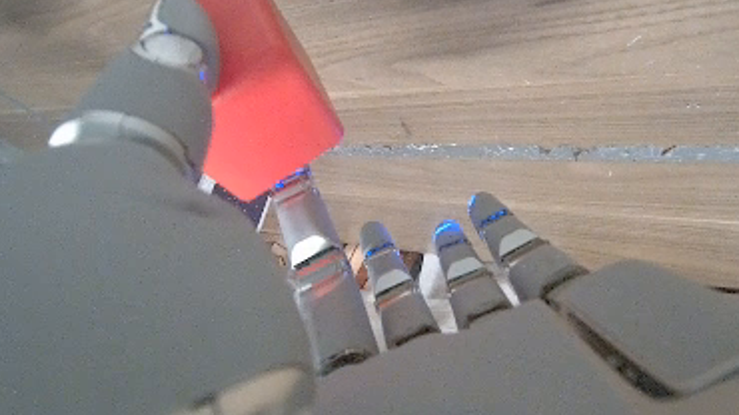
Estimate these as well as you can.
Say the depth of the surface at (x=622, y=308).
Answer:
2.8 in
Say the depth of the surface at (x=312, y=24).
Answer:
11.9 in
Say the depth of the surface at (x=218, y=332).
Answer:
1.8 in
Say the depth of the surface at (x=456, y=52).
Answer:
11.1 in
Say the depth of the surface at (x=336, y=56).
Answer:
12.7 in
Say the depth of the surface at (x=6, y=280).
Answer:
1.7 in
